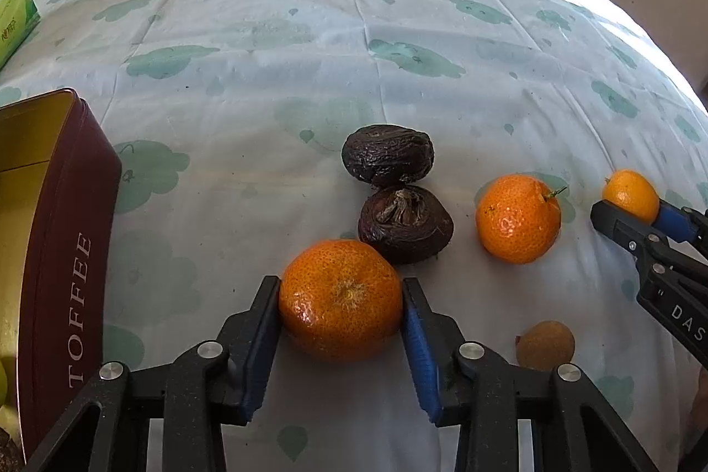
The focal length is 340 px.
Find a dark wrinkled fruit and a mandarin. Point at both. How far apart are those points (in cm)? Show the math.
Dark wrinkled fruit: pixel (403, 223), depth ≈ 12.5 cm
Mandarin: pixel (339, 290), depth ≈ 9.9 cm
Difference across the image ≈ 3.0 cm
Depth difference = 12.5 - 9.9 = 2.6 cm
Straight-line distance = √(difference across the image² + depth difference²) = √(3.0² + 2.6²) = 4.0 cm
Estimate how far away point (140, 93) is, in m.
0.176
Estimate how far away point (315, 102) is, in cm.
18.1
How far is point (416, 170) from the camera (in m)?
0.135
